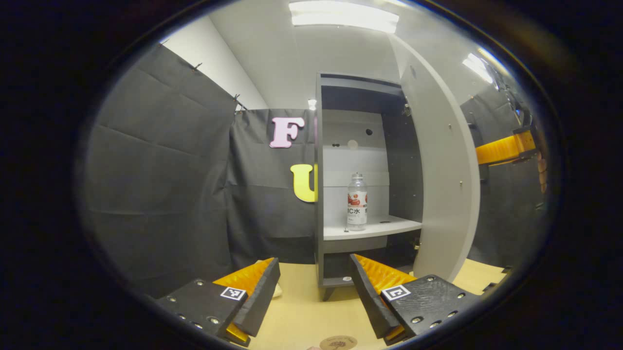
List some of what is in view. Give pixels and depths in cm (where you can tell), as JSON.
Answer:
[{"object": "grey cabinet", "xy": [331, 233], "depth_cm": 43.5}, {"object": "round brown coaster", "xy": [338, 342]}, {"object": "clear bottle", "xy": [357, 201]}]

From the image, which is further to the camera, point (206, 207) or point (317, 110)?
point (206, 207)

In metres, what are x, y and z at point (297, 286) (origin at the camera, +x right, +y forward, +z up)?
(-0.062, 0.507, -0.532)

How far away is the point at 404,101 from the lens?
469mm

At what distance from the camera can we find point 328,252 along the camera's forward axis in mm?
622

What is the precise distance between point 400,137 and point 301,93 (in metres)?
2.73

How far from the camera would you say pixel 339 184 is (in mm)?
683

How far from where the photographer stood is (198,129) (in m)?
0.75

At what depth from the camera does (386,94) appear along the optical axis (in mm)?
492

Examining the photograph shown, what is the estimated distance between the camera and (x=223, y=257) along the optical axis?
0.74 metres

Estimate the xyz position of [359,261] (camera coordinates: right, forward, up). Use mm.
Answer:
(46, 125, -93)

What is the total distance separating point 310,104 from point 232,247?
3.19 metres

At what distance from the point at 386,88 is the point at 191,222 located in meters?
1.18

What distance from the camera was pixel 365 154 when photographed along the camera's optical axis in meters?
0.71

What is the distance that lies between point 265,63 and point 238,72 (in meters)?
0.44

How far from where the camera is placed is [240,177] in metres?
0.98

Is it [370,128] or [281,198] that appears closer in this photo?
[370,128]

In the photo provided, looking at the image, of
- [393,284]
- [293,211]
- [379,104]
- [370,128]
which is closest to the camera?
[393,284]
